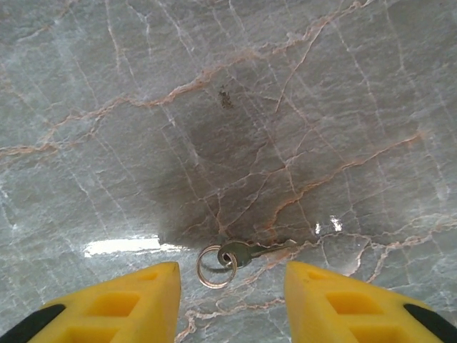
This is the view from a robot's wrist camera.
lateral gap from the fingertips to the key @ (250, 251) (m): right by 0.007
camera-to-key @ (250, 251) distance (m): 0.109
